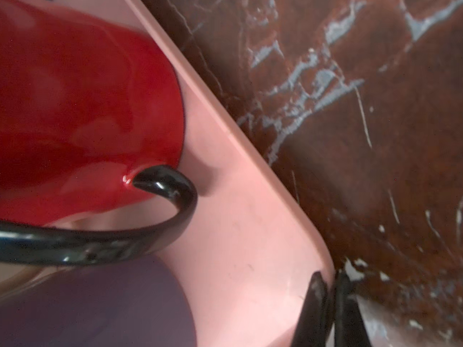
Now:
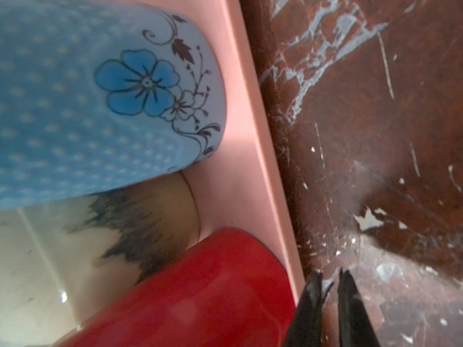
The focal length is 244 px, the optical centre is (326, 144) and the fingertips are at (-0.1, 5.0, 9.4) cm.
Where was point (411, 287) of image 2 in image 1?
out of view
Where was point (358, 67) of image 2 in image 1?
[336, 117]
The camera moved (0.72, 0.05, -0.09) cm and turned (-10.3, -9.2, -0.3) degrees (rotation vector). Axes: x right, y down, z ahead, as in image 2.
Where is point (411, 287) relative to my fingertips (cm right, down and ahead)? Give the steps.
Match in image 1: out of view, so can't triangulate
Depth by eye ≈ 10.2 cm
Right of the camera ≈ 3.6 cm
Down from the camera ≈ 5.6 cm
Offset = (right, down, depth) - fingertips = (3.6, 5.6, 10.2) - (-0.1, 5.0, 9.4) = (3.7, 0.6, 0.8) cm
Is that point where the fingertips would close? maybe
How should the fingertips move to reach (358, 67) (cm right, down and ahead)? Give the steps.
Match in image 1: (336, 117)
Lens distortion: small
Corrected for the turn = (336, 117) rotated by (10.3, 9.2, 0.3) degrees = (377, 70)
Disparity in x = 377 - 358 = 19 px
Pixels from centre = 377 - 326 = 51 px
Depth = (focal length · move right - pixels from centre · move ahead) / disparity = (244 · 0.72 - 51 · (-0.09)) / 19 = (175.68 - (-4.59)) / 19 = 180.27 / 19 = 9.5 cm
Right of the camera = (x - centre x) · depth / focal length = (358 - 326) · 9.5 / 244 = 1.2 cm
Down from the camera = (y - centre y) · depth / focal length = (67 - 144) · 9.5 / 244 = -3.0 cm
Offset = (right, down, depth) - fingertips = (1.2, -3.0, 9.5) - (-0.1, 5.0, 9.4) = (1.3, -8.0, 0.1) cm
Is that point where the fingertips would close? no
